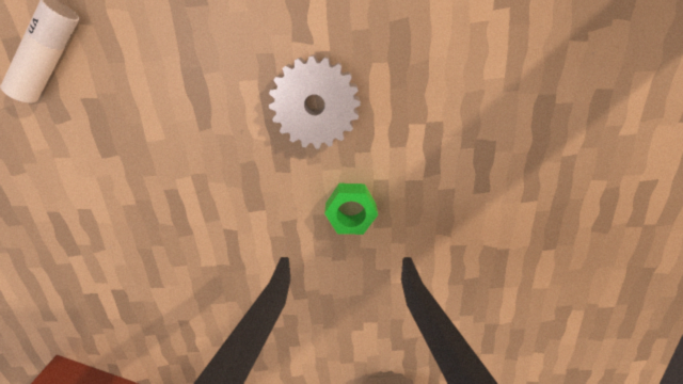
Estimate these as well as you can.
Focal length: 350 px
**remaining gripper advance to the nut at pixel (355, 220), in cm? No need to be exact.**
5 cm in the pointing direction.

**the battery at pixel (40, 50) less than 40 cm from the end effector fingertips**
Yes.

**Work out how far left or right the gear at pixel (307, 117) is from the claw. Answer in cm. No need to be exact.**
2 cm to the left, roughly.

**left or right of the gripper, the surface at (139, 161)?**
I'm going with left.

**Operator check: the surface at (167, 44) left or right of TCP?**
It's left for the surface at (167, 44).

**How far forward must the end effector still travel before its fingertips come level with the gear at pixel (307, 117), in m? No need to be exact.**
About 0.04 m, forward only.

